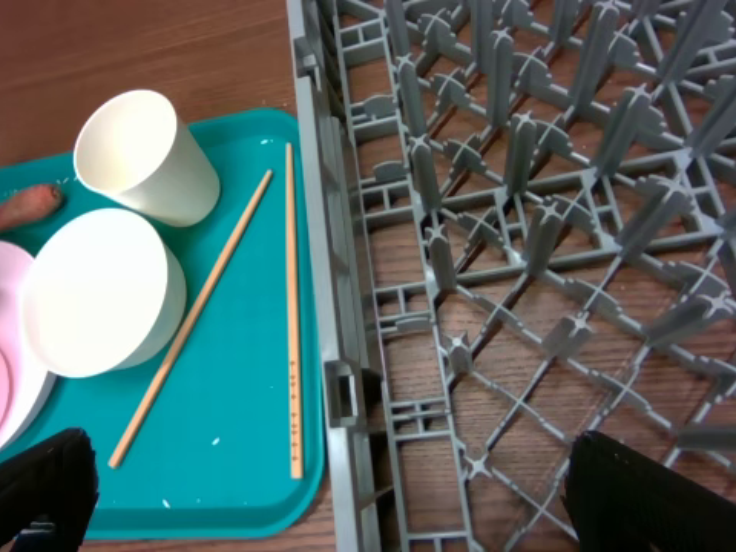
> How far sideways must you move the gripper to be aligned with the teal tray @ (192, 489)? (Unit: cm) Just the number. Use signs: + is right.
-9.2
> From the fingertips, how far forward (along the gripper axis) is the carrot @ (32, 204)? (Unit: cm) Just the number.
32.6
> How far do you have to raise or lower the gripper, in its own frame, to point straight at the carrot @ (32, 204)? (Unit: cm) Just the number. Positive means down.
4.8
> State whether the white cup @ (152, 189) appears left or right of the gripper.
left
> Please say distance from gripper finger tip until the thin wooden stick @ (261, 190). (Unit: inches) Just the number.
12.0
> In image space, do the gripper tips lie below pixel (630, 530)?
no
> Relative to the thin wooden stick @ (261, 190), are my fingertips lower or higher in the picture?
lower
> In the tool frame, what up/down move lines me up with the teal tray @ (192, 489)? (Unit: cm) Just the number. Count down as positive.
19.5
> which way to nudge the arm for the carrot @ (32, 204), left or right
left
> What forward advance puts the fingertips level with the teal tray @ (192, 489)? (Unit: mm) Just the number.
167
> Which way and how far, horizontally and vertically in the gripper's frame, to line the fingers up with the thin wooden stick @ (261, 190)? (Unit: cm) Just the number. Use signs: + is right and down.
[-5.4, 2.9]
